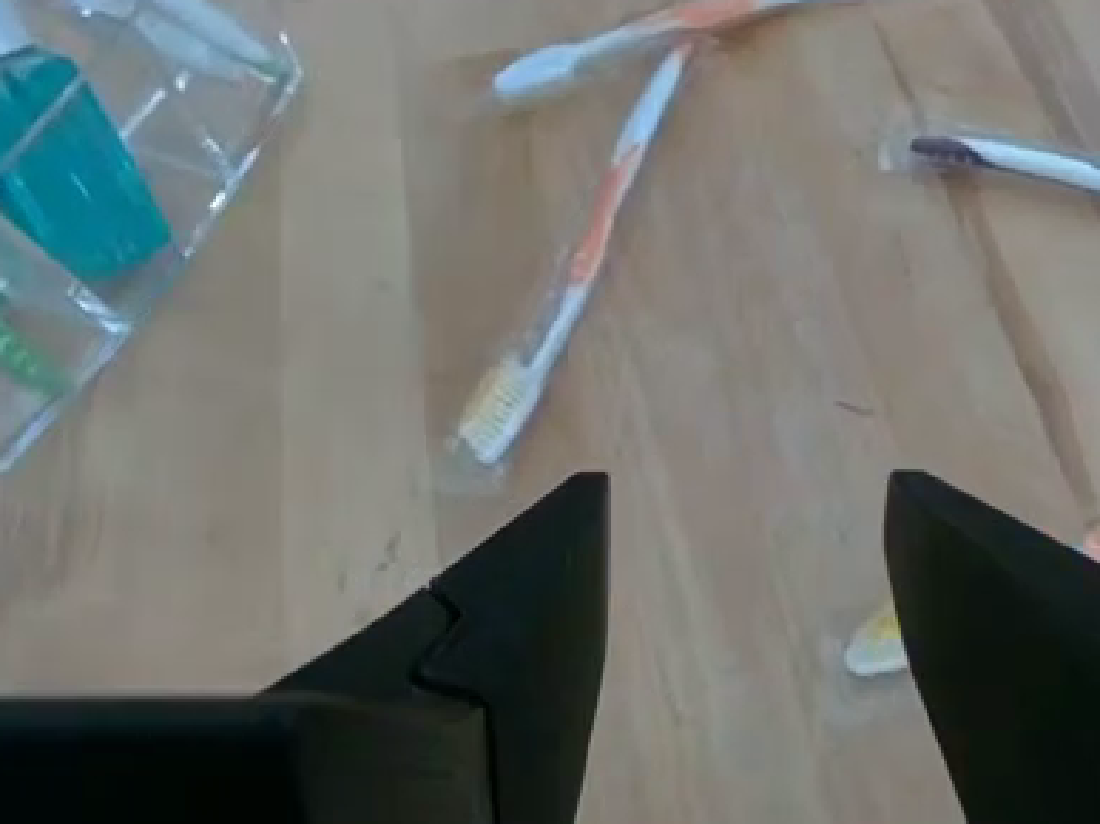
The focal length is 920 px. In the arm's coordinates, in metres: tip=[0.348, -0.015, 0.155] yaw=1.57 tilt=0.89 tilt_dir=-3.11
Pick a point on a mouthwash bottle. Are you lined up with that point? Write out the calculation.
Mouthwash bottle: pixel (27, 149)
Where the gripper would land if it went straight down: (724, 720)
Gap right in the picture ≈ -0.202 m
Gap up in the picture ≈ 0.150 m
Picture right, in the arm's axes = (cos(yaw), sin(yaw)) = (cos(1.57), sin(1.57)) = (0.001, 1.000)
Picture up, in the arm's axes = (-sin(yaw), cos(yaw)) = (-1.000, 0.001)
Move = gap right * picture right + gap up * picture up = -0.202 * (0.001, 1.000) + 0.150 * (-1.000, 0.001) = (-0.150, -0.202) m
Target = tip + move = (0.348, -0.015) + (-0.150, -0.202) = (0.198, -0.217) m
Length of the move = sqrt((-0.150)^2 + (-0.202)^2) = 0.252 m
Lined up (within 0.02 m)? 0.252 >= 0.02, so no
